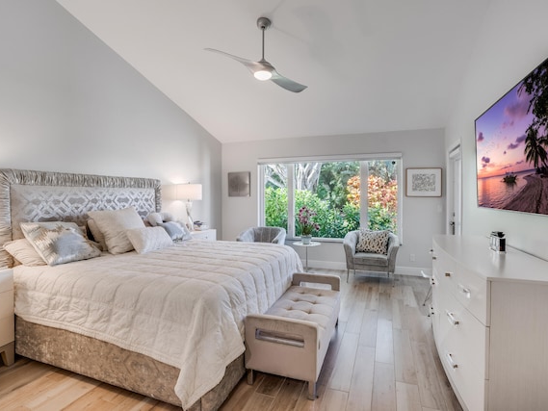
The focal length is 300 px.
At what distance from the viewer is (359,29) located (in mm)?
3041

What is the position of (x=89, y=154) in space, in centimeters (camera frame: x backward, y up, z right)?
(-348, 59, -213)

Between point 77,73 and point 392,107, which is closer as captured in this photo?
point 77,73

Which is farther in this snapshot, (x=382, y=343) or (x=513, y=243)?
(x=382, y=343)

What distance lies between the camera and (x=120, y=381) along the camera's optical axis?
2.02m

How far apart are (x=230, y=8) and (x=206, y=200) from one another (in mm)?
3334

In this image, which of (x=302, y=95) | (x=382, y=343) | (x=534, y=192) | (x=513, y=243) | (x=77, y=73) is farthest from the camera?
(x=302, y=95)

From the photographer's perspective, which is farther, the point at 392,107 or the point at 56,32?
the point at 392,107

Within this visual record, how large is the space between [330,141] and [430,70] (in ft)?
6.50

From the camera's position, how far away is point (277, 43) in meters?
3.33

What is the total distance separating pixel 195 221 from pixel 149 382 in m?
3.45

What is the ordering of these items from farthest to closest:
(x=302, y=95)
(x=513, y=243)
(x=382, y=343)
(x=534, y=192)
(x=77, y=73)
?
1. (x=302, y=95)
2. (x=77, y=73)
3. (x=382, y=343)
4. (x=513, y=243)
5. (x=534, y=192)

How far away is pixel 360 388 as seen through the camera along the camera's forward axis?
206 centimetres

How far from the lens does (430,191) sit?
463cm

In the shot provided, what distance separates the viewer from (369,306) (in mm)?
3532

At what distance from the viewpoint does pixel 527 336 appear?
51.9 inches

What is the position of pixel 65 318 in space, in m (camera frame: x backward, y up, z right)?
(-2.18, -0.82, -1.51)

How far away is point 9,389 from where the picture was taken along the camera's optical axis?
211cm

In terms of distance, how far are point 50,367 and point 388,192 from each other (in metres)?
4.81

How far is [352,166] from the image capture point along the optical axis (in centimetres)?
528

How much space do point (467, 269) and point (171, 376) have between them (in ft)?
5.99

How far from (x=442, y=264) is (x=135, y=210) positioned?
3.32 metres

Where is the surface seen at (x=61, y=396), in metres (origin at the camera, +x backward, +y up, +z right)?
(-2.03, -1.28, -1.43)
